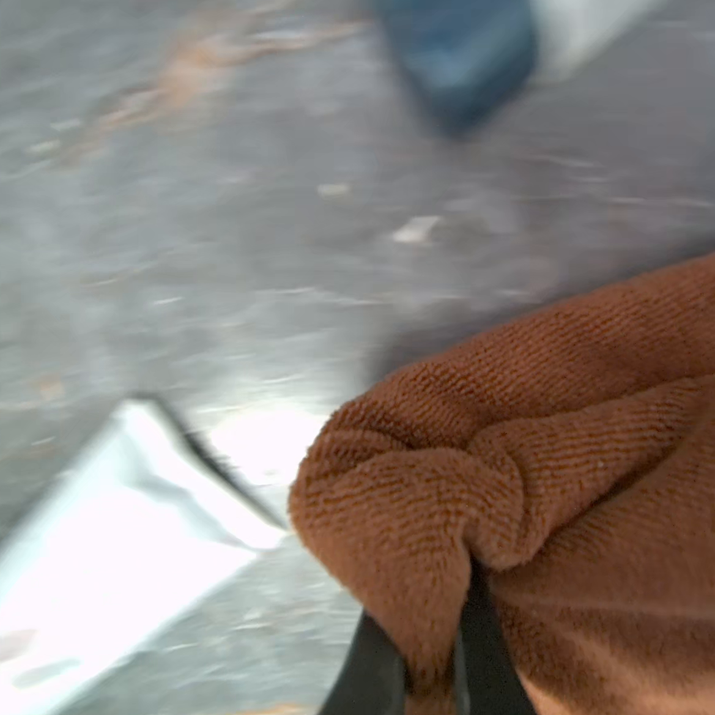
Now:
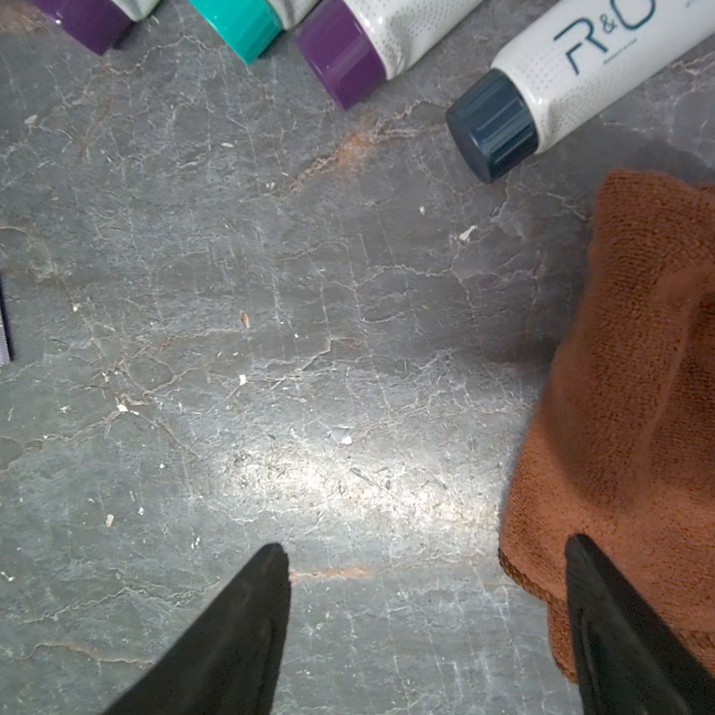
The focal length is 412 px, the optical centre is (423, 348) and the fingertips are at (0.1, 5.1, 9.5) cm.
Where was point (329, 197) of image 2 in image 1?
[162, 170]
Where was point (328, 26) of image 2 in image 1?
out of view
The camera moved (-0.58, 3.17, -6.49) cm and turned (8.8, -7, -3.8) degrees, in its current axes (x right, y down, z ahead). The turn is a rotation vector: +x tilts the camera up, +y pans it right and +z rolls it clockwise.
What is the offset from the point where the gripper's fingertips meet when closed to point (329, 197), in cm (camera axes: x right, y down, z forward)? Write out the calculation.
Match in image 1: (162, 170)
Lens distortion: small
Without the rotation = (162, 170) rotated by (-8.8, 7, 3.8) degrees = (248, 236)
Shift in x = 248 - 329 = -81 px
Pixels from centre = 248 - 423 = -175 px
Depth = (focal length * move right - pixels from centre * move ahead) / shift = (412 * (-0.58) - (-175) * (-6.49)) / (-81) = (-238.96 - 1135.75) / (-81) = -1374.71 / (-81) = 17.0 cm
Right of the camera ≈ -3.9 cm
Down from the camera ≈ -5.8 cm
From the fingertips = (right, down, depth) - fingertips = (-3.9, -5.8, 17.0) - (0.1, 5.1, 9.5) = (-4.0, -10.9, 7.5) cm
Between the fingers? no
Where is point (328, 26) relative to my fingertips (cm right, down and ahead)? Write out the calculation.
Match in image 1: out of view, so can't triangulate
Depth by eye ≈ 13.2 cm
Right of the camera ≈ -3.0 cm
Down from the camera ≈ -9.6 cm
From the fingertips = (right, down, depth) - fingertips = (-3.0, -9.6, 13.2) - (0.1, 5.1, 9.5) = (-3.1, -14.7, 3.7) cm
Between the fingers? no
